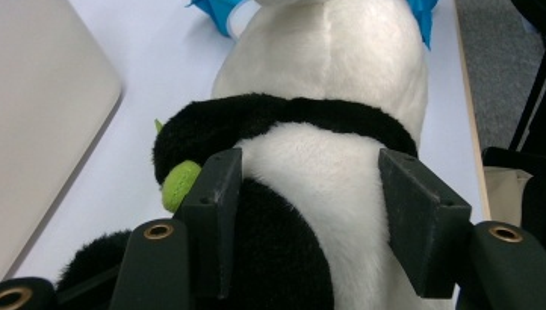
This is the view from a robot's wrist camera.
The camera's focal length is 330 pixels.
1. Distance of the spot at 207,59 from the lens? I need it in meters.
0.336 m
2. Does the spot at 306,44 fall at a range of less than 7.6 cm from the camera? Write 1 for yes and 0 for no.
0
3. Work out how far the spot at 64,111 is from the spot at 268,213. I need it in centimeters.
23.5 cm
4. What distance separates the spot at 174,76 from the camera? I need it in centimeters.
33.0 cm
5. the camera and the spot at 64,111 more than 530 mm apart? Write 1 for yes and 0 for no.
0
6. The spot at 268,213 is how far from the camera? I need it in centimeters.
9.4 cm
